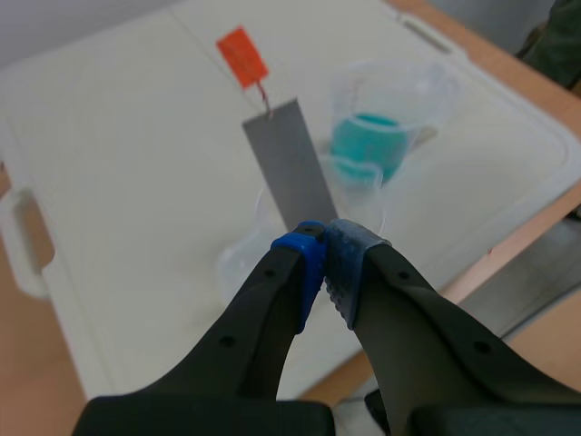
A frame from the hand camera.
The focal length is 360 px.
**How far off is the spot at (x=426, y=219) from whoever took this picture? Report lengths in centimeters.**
It's roughly 33.4 centimeters from the lens.

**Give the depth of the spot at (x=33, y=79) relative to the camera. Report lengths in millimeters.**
437 millimeters from the camera.

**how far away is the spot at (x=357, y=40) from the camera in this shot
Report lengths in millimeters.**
That's 459 millimeters.

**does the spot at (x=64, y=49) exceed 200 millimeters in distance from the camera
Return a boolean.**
true

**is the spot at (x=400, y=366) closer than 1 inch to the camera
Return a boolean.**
false

